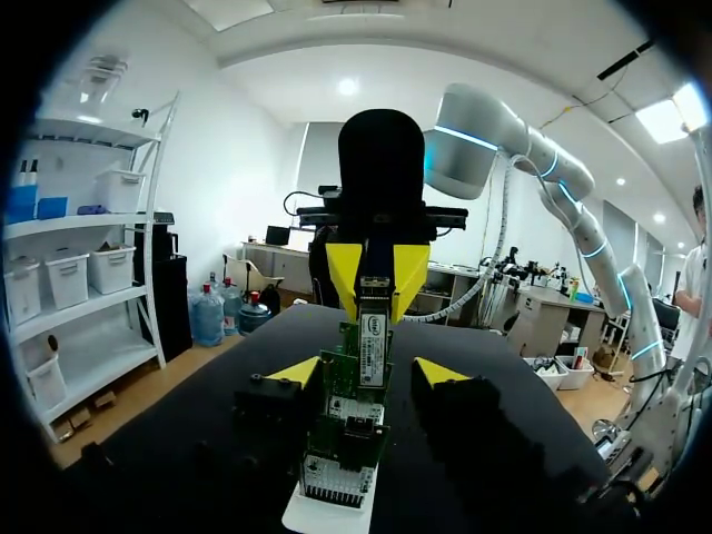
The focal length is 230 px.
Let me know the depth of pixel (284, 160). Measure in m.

Approximately 3.13 meters.

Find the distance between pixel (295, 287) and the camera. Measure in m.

Its depth is about 3.32 meters.

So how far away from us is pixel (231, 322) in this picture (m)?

About 1.71 meters from the camera.

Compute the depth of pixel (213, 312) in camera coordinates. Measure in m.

The depth is 1.50 meters.

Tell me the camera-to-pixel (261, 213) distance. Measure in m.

Pixel (261, 213) sits about 2.91 meters away.

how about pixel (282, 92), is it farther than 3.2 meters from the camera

no

